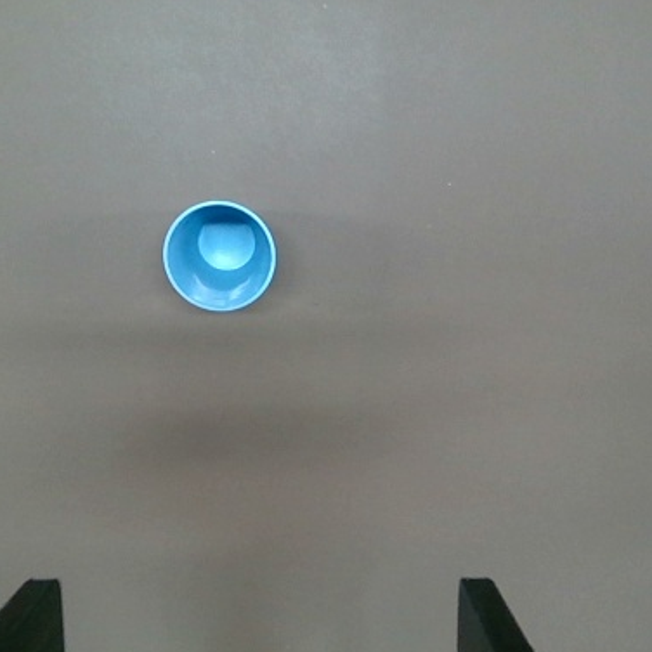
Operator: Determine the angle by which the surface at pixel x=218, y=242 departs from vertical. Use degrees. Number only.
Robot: 87
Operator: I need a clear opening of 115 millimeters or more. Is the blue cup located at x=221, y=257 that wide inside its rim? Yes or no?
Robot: No
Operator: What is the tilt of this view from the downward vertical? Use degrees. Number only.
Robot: 15
